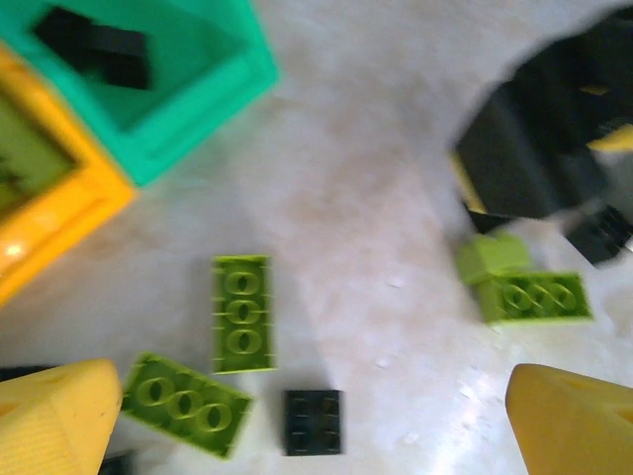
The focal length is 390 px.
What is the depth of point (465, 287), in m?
0.26
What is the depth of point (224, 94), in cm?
23.8
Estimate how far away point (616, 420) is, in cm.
6.5
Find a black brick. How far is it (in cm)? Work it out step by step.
Location: (314, 424)
Endpoints: (312, 390), (313, 455)
Apparent size = √((313 − 312)² + (455 − 390)²) = 65 px
Physical size ≈ 3.2 cm
Depth = focal length × physical size / apparent size = 390 × 3.2 / 65 = 19.2 cm
